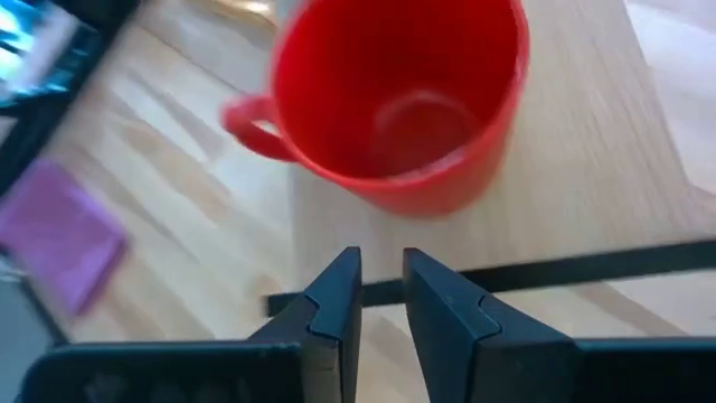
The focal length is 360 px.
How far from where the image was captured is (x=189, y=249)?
0.42 m

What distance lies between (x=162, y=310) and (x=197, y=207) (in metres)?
0.12

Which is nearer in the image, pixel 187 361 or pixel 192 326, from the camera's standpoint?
pixel 187 361

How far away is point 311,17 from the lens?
12.9 cm

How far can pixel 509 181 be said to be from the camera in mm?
183

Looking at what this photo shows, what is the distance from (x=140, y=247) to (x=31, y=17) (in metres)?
0.49

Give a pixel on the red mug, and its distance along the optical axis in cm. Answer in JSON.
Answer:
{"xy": [403, 102], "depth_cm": 17.5}

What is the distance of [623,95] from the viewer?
0.17 metres

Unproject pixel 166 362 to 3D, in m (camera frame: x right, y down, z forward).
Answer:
(-0.019, 0.015, 0.035)

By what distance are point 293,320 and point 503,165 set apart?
154mm

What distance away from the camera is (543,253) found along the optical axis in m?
0.17

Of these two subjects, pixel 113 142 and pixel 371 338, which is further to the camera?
pixel 113 142

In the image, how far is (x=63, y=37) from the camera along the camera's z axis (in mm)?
563

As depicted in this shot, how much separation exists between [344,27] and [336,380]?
12.5 cm

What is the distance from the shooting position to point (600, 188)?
0.554 ft

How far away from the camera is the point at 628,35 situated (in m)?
0.18

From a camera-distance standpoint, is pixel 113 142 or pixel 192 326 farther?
pixel 113 142

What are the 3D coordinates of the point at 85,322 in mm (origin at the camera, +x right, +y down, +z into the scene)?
(-339, 148, 446)
